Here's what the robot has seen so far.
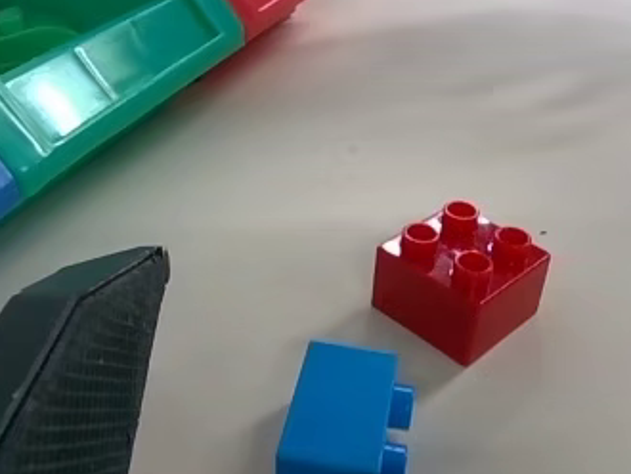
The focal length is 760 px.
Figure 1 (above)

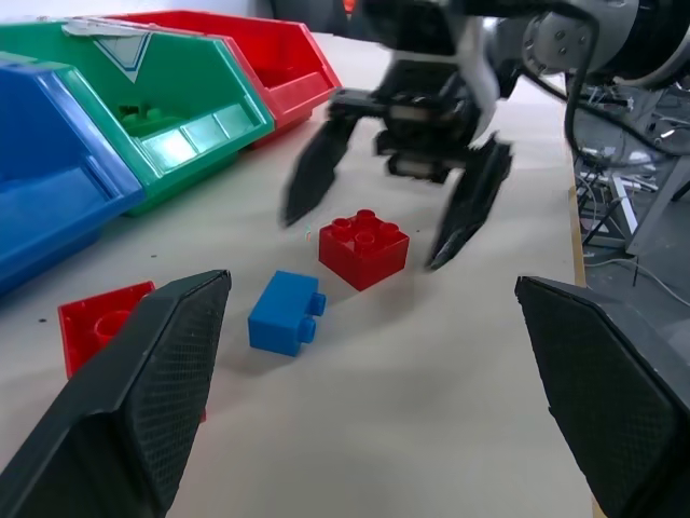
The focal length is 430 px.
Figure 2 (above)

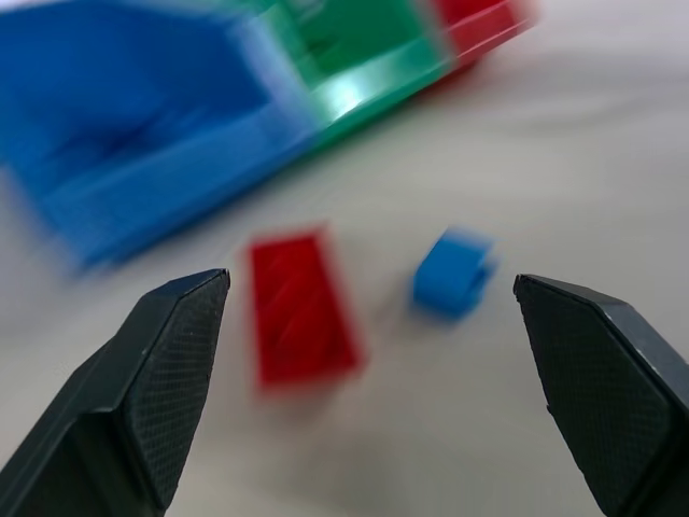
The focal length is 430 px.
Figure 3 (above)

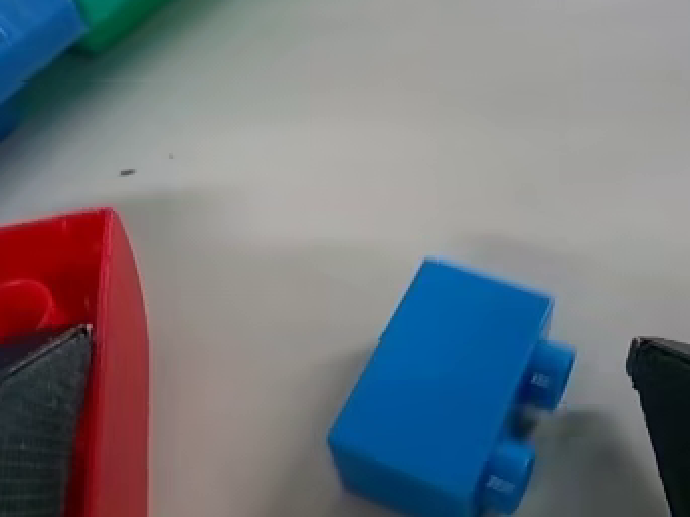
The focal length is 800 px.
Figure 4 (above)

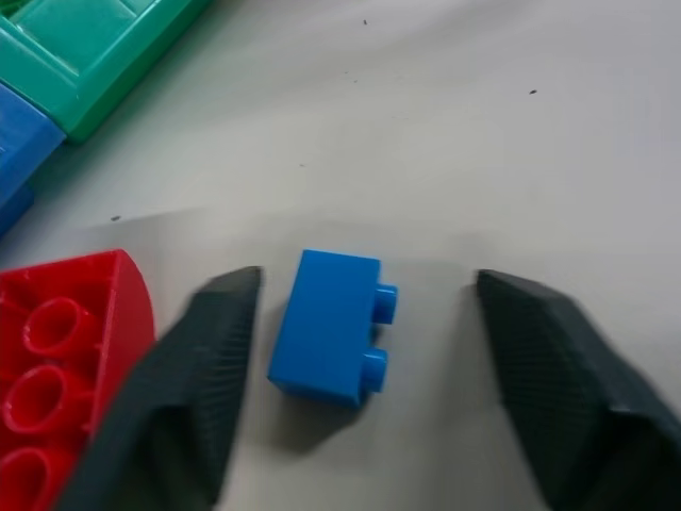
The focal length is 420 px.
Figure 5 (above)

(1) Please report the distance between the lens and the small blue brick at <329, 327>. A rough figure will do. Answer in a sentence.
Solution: The image puts the small blue brick at <329, 327> at a depth of 4 in.
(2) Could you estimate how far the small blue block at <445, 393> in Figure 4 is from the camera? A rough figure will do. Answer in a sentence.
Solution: The depth of the small blue block at <445, 393> in Figure 4 is 4 in.
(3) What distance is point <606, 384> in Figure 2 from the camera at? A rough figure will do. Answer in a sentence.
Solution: From where the picture was taken, point <606, 384> in Figure 2 is about 3 in away.
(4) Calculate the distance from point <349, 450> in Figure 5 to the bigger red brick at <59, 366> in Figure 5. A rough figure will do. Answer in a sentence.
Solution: As the crow flies, point <349, 450> in Figure 5 to the bigger red brick at <59, 366> in Figure 5 is 3 in.
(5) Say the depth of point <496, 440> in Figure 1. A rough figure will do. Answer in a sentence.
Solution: Seen from the camera, point <496, 440> in Figure 1 lies at a depth of 6 in.
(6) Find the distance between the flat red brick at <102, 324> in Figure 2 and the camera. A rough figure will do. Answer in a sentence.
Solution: Relative to the camera, the flat red brick at <102, 324> in Figure 2 sits at a depth of 5 in.
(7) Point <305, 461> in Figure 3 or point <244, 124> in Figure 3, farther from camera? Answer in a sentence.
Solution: Of the pair point <305, 461> in Figure 3 and point <244, 124> in Figure 3, the one farther out is point <244, 124> in Figure 3.
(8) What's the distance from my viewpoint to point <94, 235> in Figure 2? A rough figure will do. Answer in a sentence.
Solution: Looking through the camera, point <94, 235> in Figure 2 is about 8 in away.
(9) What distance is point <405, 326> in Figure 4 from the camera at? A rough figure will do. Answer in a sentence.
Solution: Seen from the camera, point <405, 326> in Figure 4 lies at a depth of 4 in.
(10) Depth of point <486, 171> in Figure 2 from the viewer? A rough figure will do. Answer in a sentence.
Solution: The distance between the lens and point <486, 171> in Figure 2 is 8 in.
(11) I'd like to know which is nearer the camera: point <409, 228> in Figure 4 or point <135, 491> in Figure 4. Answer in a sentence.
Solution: Depth-wise, of point <409, 228> in Figure 4 and point <135, 491> in Figure 4, the nearer is point <135, 491> in Figure 4.
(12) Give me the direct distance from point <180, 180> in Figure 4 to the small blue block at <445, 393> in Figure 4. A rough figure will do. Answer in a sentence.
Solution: The segment joining point <180, 180> in Figure 4 and the small blue block at <445, 393> in Figure 4 has a length of 3 in.
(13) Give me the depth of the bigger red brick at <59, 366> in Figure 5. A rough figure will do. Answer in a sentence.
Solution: The distance from the camera to the bigger red brick at <59, 366> in Figure 5 is 4 in.
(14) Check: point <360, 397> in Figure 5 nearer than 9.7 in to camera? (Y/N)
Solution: Y
